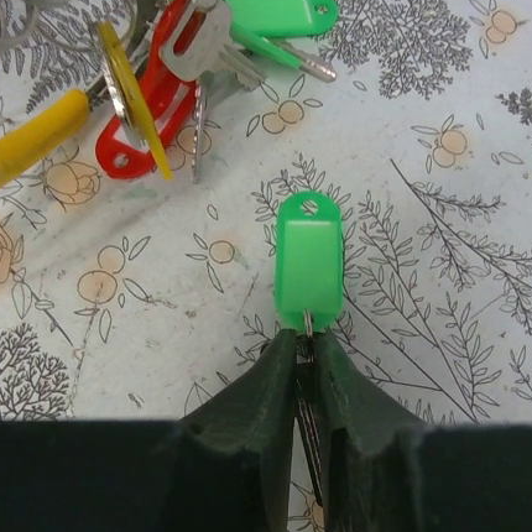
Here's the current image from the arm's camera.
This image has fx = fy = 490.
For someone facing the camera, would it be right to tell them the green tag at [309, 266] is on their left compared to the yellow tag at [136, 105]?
yes
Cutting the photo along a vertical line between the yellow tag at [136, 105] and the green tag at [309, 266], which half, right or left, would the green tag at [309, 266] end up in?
right
